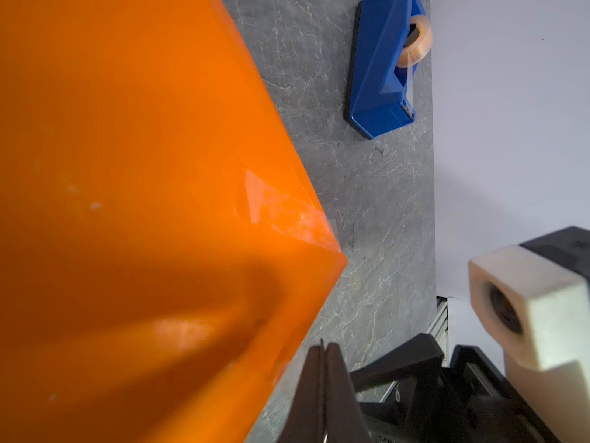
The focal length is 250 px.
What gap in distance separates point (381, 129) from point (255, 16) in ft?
0.581

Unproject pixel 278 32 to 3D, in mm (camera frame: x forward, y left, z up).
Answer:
(222, 14, 157)

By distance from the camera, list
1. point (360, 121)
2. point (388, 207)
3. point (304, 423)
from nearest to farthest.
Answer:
point (304, 423)
point (360, 121)
point (388, 207)

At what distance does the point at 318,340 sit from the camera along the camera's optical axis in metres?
0.269

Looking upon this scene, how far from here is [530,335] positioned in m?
0.074

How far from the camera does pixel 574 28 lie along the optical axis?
40.7cm

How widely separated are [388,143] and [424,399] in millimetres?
325

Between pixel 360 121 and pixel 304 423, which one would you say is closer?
pixel 304 423

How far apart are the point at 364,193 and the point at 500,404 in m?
0.248

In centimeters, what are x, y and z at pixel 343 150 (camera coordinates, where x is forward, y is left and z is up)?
(29.3, -5.9, 7.9)

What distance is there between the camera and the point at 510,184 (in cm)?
48.5

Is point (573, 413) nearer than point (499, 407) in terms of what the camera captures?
Yes

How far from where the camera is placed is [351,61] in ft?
0.977

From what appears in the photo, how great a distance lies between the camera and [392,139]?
15.16 inches

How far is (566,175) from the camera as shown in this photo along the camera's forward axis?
43.6cm

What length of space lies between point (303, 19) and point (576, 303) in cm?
28.2

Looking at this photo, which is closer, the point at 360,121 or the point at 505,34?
the point at 360,121

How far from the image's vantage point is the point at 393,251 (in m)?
0.397

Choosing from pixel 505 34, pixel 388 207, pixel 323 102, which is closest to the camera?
pixel 323 102

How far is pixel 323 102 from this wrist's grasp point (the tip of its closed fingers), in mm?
242

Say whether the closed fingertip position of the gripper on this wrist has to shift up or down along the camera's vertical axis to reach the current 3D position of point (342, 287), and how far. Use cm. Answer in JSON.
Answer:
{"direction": "down", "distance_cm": 2.5}

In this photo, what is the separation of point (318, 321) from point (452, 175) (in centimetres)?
47.4

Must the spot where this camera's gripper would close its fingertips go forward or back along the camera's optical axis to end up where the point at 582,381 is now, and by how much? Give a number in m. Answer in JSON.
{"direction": "back", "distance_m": 0.020}

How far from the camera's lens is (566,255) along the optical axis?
0.252 ft

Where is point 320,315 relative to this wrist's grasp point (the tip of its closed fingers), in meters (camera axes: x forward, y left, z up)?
(0.177, -0.021, -0.046)

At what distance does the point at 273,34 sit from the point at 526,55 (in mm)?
555

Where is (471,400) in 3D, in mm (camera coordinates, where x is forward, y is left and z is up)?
(120, -90, -85)
